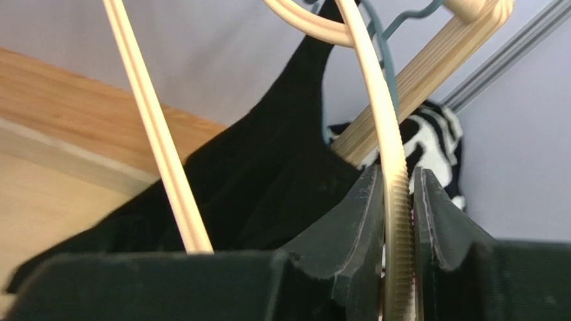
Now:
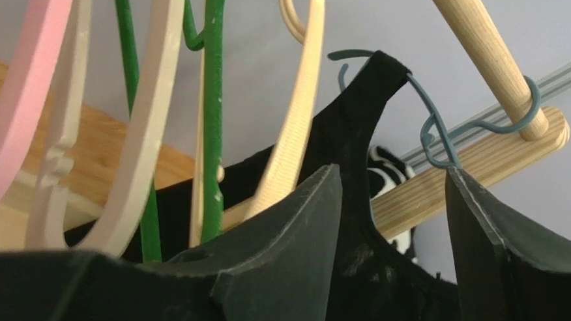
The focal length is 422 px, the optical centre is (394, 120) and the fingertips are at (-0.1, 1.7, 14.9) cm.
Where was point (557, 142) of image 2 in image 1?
[495, 16]
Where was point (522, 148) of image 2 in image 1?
[462, 33]
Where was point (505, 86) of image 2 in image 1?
out of view
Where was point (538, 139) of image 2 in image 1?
[475, 18]
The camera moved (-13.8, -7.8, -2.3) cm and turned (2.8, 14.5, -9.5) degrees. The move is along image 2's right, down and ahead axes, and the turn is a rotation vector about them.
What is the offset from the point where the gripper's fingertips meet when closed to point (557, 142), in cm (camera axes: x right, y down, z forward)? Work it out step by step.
Same point in image 1: (495, 16)
Lens distortion: small
Without the rotation = (495, 16) rotated by (-2.8, -14.5, 9.5) degrees = (400, 49)
Disparity in x = 400 - 557 = -157 px
Pixels from centre = 400 - 394 = 6 px
Depth = (focal length * move right - pixels from centre * move ahead) / disparity = (422 * (-13.8) - 6 * (-2.3)) / (-157) = (-5823.6 - (-13.8)) / (-157) = -5809.8 / (-157) = 37.0 cm
Right of the camera = (x - centre x) * depth / focal length = (557 - 394) * 37.0 / 422 = 14.3 cm
Down from the camera = (y - centre y) * depth / focal length = (142 - 120) * 37.0 / 422 = 1.9 cm
From the fingertips = (right, down, depth) - fingertips = (14.3, 1.9, 37.0) - (-0.1, 1.7, 14.9) = (14.4, 0.2, 22.1) cm
Would the fingertips close on that exact spot? no
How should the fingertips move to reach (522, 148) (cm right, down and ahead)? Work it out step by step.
Same point in image 1: (462, 33)
Lens distortion: small
Without the rotation = (462, 33) rotated by (-2.8, -14.5, 9.5) degrees = (366, 59)
Disparity in x = 366 - 522 = -156 px
Pixels from centre = 366 - 394 = -28 px
Depth = (focal length * move right - pixels from centre * move ahead) / disparity = (422 * (-13.8) - (-28) * (-2.3)) / (-156) = (-5823.6 - 64.4) / (-156) = -5888 / (-156) = 37.7 cm
Right of the camera = (x - centre x) * depth / focal length = (522 - 394) * 37.7 / 422 = 11.4 cm
Down from the camera = (y - centre y) * depth / focal length = (148 - 120) * 37.7 / 422 = 2.5 cm
From the fingertips = (right, down, depth) - fingertips = (11.4, 2.5, 37.7) - (-0.1, 1.7, 14.9) = (11.5, 0.8, 22.8) cm
Would the fingertips close on that exact spot? no
